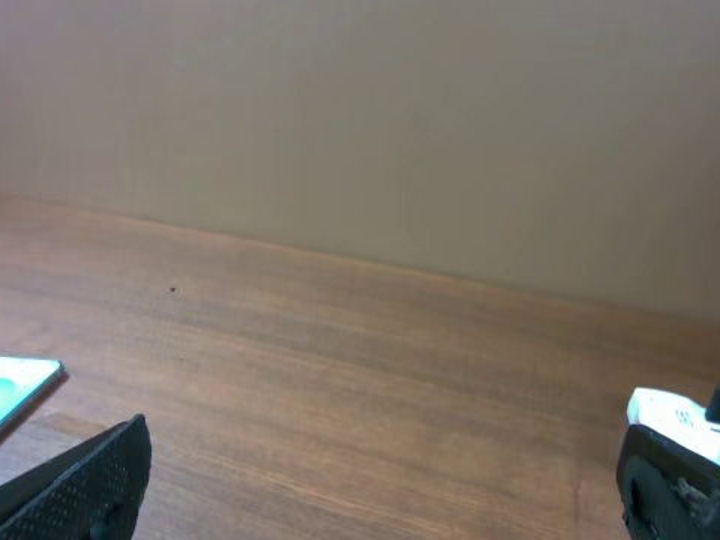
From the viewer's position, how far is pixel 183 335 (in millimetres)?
471

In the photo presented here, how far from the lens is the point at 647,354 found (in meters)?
0.485

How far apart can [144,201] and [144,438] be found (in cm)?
71.2

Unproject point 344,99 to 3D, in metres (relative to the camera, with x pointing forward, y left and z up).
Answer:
(0.587, 0.018, 0.205)

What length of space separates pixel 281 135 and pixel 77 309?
30.9 cm

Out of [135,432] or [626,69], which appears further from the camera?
[626,69]

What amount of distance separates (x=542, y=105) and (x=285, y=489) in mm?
456

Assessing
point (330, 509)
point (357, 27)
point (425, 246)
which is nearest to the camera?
point (330, 509)

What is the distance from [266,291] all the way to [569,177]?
14.55 inches

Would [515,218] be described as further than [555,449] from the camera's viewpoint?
Yes

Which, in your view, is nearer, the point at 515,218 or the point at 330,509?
the point at 330,509

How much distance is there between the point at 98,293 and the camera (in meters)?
0.535

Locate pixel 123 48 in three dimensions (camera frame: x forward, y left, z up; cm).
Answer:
(65.1, 31.0, 29.1)

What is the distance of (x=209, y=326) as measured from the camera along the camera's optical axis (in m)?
0.487

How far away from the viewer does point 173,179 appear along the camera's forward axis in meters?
0.708

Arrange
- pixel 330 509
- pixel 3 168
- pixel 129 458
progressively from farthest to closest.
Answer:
pixel 3 168, pixel 330 509, pixel 129 458

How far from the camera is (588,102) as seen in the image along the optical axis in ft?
1.665

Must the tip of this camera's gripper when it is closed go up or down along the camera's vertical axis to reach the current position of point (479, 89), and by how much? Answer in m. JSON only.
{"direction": "up", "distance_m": 0.237}

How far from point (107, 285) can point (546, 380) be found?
474 millimetres

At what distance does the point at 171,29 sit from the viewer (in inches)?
24.41

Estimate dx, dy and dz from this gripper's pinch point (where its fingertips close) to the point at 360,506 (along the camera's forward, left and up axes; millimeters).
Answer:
(212, 4, -115)

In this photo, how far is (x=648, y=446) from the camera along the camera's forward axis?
0.082m

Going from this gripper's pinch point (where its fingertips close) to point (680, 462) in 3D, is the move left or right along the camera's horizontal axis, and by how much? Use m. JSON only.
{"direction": "right", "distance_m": 0.046}

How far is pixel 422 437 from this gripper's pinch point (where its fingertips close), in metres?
0.289

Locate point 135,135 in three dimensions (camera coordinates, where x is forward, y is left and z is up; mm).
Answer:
(699, 315, 189)

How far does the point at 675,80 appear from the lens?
47.5 centimetres

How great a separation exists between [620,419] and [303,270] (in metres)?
0.384
